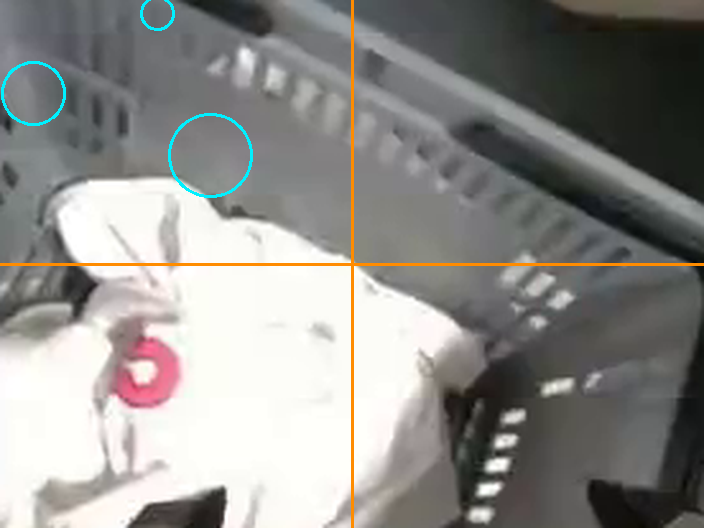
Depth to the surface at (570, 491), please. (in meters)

Around 0.435 m

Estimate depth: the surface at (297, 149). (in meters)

Around 0.470 m

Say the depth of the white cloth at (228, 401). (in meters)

Around 0.506 m

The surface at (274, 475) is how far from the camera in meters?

Around 0.504 m

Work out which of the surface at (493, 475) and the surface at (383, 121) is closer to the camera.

The surface at (383, 121)

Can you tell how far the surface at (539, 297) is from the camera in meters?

Around 0.483 m

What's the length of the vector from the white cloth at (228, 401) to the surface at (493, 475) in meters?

Around 0.169 m

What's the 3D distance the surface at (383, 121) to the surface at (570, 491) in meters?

Around 0.215 m

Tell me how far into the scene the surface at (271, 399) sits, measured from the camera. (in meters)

Around 0.512 m

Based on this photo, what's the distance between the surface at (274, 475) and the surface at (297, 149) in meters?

Around 0.194 m

